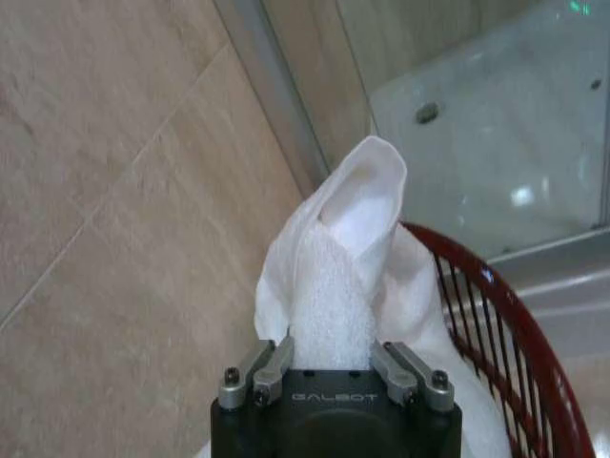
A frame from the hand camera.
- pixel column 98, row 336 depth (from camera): 173 mm.
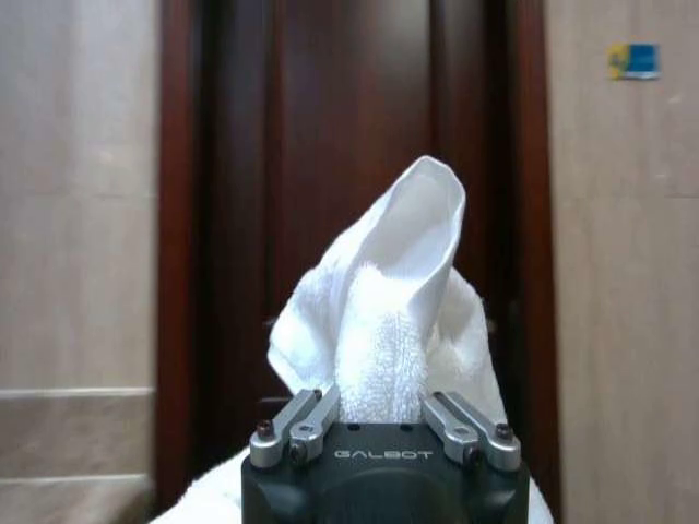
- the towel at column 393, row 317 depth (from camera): 193 mm.
